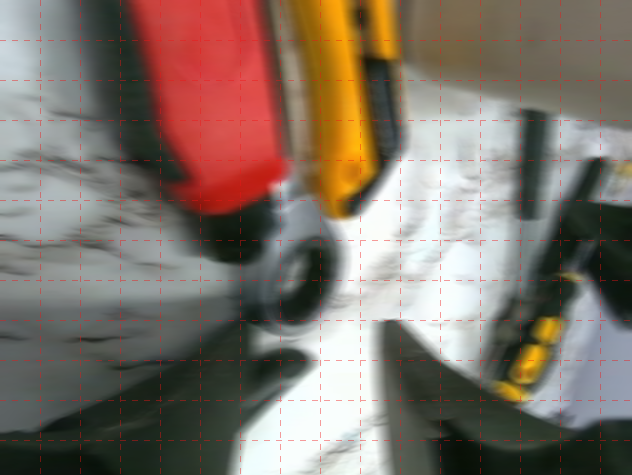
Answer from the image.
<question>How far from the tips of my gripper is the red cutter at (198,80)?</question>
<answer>Roughly 3.2 in</answer>
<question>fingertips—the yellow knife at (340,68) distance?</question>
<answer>Roughly 2.9 in</answer>
